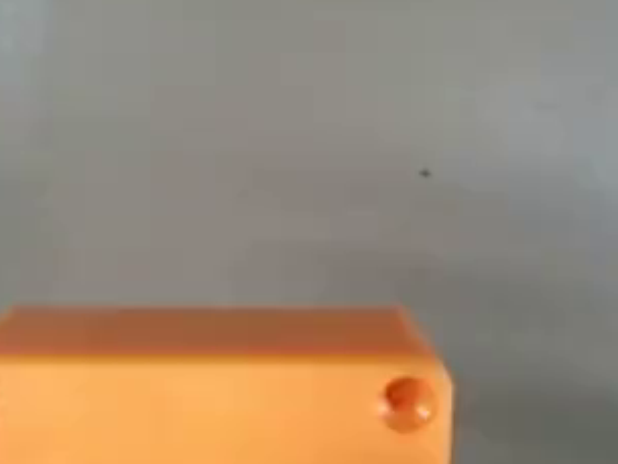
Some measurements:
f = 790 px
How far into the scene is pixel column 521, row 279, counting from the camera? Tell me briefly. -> Pixel column 521, row 279 sits about 0.401 metres away.
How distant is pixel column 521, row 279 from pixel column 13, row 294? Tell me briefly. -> Approximately 0.250 metres.
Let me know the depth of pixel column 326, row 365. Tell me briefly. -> Approximately 0.114 metres.
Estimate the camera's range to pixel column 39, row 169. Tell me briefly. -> Around 0.361 metres.
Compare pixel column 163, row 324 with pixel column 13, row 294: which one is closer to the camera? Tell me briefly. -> It's pixel column 163, row 324.
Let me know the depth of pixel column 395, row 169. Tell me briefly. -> 0.384 metres from the camera.
